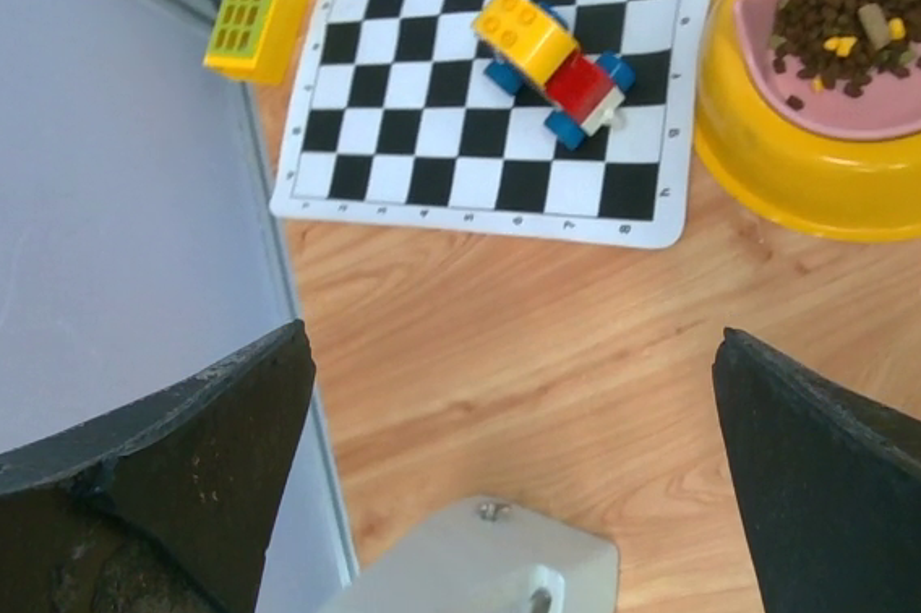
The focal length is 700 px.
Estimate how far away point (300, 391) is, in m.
0.141
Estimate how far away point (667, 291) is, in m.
0.420
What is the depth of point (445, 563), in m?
0.336
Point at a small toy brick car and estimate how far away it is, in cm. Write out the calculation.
Location: (537, 49)
Opposite edges: (486, 7), (619, 125)
Apparent size = √((619 − 486)² + (125 − 7)²) = 178 px
True size ≈ 10.7 cm
Depth = focal length × true size / apparent size = 700 × 10.7 / 178 = 42.1 cm
